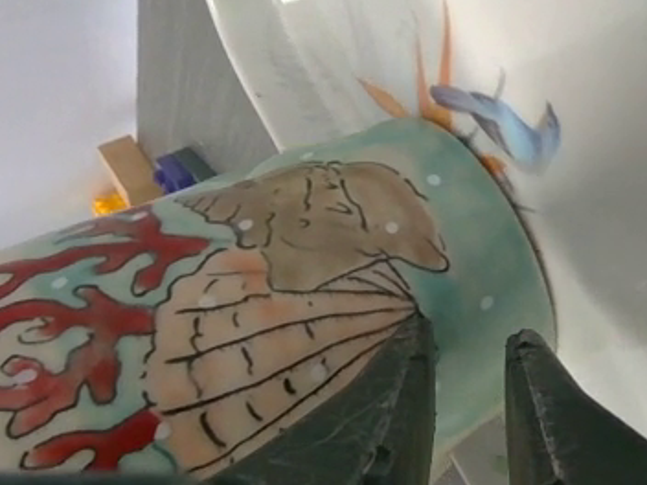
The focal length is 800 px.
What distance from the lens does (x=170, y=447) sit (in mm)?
130

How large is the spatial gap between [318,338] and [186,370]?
0.89 inches

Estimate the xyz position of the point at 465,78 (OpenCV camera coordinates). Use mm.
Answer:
(29, -34, 162)

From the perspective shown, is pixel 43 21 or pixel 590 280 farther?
pixel 43 21

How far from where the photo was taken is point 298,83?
247 mm

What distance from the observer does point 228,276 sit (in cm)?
14.7

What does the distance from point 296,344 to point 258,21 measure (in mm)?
137

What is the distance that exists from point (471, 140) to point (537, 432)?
0.306 ft

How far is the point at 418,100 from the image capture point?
0.18m

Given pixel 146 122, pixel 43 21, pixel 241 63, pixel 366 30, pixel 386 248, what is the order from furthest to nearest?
pixel 146 122, pixel 43 21, pixel 241 63, pixel 366 30, pixel 386 248

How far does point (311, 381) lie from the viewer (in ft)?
0.46

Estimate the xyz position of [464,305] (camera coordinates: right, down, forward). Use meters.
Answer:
(0.028, 0.013, 0.156)

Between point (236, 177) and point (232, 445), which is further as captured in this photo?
point (236, 177)

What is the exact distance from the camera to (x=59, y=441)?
128 millimetres

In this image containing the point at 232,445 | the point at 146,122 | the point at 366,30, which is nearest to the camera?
the point at 232,445

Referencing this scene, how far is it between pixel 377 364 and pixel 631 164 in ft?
0.18

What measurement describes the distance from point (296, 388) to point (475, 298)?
0.04 meters

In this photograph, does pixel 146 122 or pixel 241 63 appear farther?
pixel 146 122

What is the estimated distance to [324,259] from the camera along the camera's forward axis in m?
0.15

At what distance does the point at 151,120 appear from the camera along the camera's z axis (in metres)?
0.53

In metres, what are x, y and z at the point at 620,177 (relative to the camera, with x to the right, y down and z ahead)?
(0.051, -0.011, 0.130)

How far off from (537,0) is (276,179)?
0.06 m

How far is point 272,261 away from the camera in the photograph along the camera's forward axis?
15.0cm
